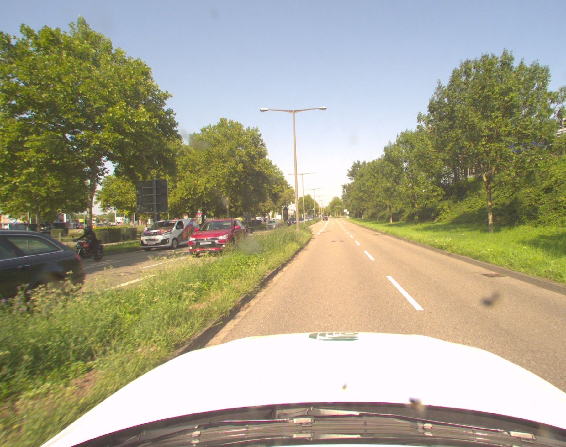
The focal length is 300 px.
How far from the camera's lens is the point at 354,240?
1982 centimetres

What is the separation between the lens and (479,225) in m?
19.9

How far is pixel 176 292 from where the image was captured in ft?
17.2

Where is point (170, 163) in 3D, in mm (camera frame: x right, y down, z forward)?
(-7227, -3942, 21477)

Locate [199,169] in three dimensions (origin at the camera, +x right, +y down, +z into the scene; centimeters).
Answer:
(-1090, -727, 4360)

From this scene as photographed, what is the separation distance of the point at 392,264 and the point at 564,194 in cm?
1402

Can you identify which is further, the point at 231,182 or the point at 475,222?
the point at 231,182

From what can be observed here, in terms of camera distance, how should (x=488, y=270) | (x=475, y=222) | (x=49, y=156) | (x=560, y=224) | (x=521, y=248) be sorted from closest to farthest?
(x=488, y=270), (x=521, y=248), (x=560, y=224), (x=49, y=156), (x=475, y=222)

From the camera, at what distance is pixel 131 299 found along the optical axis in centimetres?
444

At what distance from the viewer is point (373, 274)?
7815mm

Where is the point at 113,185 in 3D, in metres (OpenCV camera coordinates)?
(-20.37, -4.69, 41.21)

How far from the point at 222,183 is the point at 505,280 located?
1397 inches

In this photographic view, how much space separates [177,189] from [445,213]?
35.6m

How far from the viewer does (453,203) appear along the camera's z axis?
1284 inches

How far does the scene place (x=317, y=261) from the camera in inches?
426

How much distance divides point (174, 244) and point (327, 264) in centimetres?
1291

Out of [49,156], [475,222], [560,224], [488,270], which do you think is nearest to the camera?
[488,270]

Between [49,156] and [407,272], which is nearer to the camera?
[407,272]

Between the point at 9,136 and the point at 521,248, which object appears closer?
the point at 521,248

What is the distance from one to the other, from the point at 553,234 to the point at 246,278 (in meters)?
12.3

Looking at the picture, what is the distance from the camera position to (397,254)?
11.7 m

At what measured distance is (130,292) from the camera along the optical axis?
4777mm

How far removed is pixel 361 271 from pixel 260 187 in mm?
38254
